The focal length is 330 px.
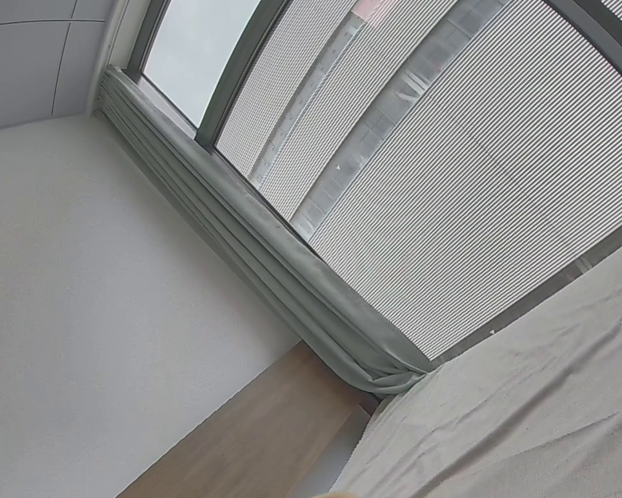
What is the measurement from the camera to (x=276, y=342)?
1.459 m

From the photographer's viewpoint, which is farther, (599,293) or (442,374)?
(442,374)

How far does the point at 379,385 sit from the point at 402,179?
32.92 inches

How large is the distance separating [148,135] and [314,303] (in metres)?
1.291

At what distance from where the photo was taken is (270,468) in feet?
3.284

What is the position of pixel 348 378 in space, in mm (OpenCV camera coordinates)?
(150, 548, 1356)

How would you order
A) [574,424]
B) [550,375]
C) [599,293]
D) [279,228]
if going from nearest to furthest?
[574,424]
[550,375]
[599,293]
[279,228]

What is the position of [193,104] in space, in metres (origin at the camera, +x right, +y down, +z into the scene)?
(-0.671, -0.828, 1.890)

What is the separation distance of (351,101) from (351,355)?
40.51 inches

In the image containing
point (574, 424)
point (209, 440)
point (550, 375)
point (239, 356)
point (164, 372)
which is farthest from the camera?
point (239, 356)

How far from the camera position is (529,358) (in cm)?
68.4

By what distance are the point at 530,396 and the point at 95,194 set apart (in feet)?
6.496

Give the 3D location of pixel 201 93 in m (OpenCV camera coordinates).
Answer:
(-0.607, -0.862, 1.829)

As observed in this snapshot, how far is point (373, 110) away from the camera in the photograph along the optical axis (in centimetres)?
126.4

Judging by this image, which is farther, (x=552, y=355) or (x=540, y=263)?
(x=540, y=263)

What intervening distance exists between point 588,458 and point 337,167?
128.8 cm

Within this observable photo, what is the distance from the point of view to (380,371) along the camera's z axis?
1334 mm

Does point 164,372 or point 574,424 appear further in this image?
point 164,372

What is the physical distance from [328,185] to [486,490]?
4.082 feet

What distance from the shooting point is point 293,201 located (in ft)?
5.131

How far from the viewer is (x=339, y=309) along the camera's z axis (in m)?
1.382

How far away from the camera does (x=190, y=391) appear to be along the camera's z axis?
3.717ft

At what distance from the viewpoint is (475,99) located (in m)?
1.052
